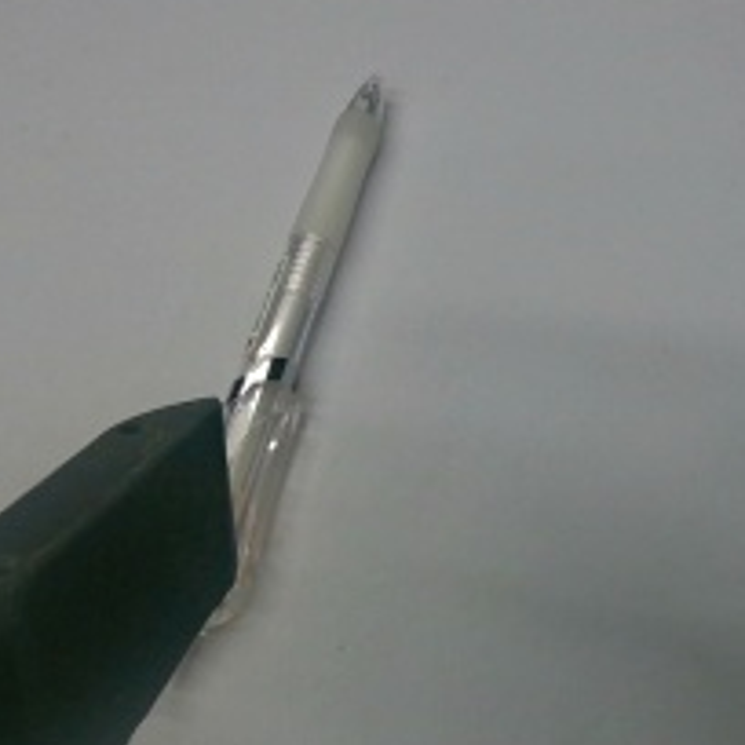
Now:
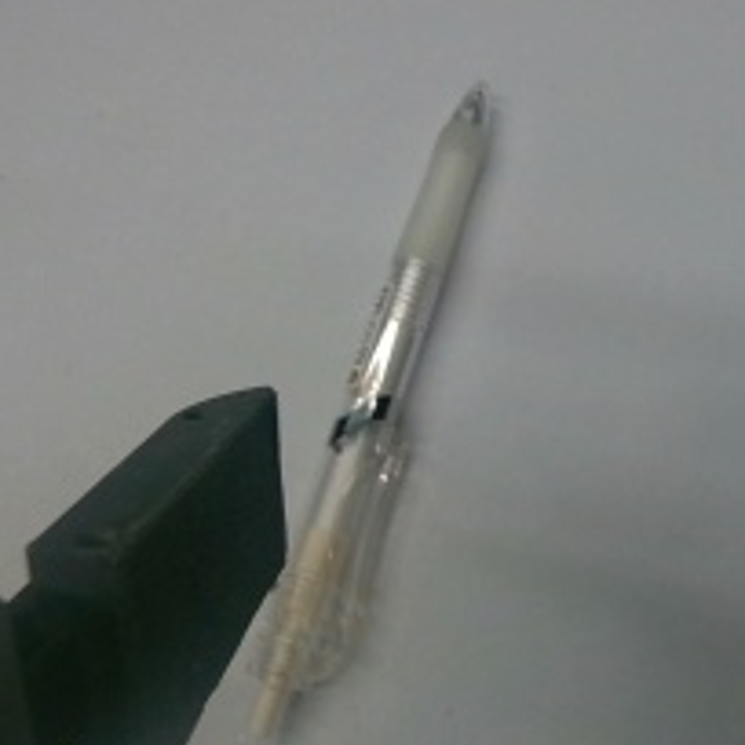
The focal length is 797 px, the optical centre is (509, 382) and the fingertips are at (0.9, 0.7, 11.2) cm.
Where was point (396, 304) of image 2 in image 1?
[291, 276]
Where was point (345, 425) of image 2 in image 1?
[240, 387]
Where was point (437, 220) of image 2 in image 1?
[333, 199]
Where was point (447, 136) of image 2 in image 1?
[342, 124]
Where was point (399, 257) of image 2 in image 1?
[296, 233]
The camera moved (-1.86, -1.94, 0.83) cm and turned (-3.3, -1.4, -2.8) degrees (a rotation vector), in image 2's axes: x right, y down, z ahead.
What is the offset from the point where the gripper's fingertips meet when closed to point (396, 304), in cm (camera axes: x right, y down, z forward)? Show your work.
Same point in image 1: (291, 276)
Lens distortion: small
With the camera's turn undone = (291, 276) rotated by (3.3, 1.4, 2.8) degrees = (316, 220)
Shift in y = 220 - 304 = -84 px
Pixels from centre = 220 - 382 = -162 px
Depth = (focal length · move down - pixels from centre · move ahead) / shift = (797 · (-1.94) - (-162) · 0.83) / (-84) = (-1546.18 - (-134.46)) / (-84) = -1411.72 / (-84) = 16.8 cm
Right of the camera = (x - centre x) · depth / focal length = (396 - 509) · 16.8 / 797 = -2.4 cm
Down from the camera = (y - centre y) · depth / focal length = (304 - 382) · 16.8 / 797 = -1.6 cm
Offset = (right, down, depth) - fingertips = (-2.4, -1.6, 16.8) - (0.9, 0.7, 11.2) = (-3.3, -2.3, 5.6) cm
Between the fingers? no
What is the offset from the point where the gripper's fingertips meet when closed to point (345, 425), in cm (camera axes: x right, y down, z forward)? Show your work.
Same point in image 1: (240, 387)
Lens distortion: small
With the camera's turn undone = (240, 387) rotated by (3.3, 1.4, 2.8) degrees = (262, 329)
Shift in y = 329 - 425 = -96 px
Pixels from centre = 329 - 382 = -53 px
Depth = (focal length · move down - pixels from centre · move ahead) / shift = (797 · (-1.94) - (-53) · 0.83) / (-96) = (-1546.18 - (-43.99)) / (-96) = -1502.19 / (-96) = 15.6 cm
Right of the camera = (x - centre x) · depth / focal length = (345 - 509) · 15.6 / 797 = -3.2 cm
Down from the camera = (y - centre y) · depth / focal length = (425 - 382) · 15.6 / 797 = 0.8 cm
Offset = (right, down, depth) - fingertips = (-3.2, 0.8, 15.6) - (0.9, 0.7, 11.2) = (-4.1, 0.1, 4.4) cm
Between the fingers? no
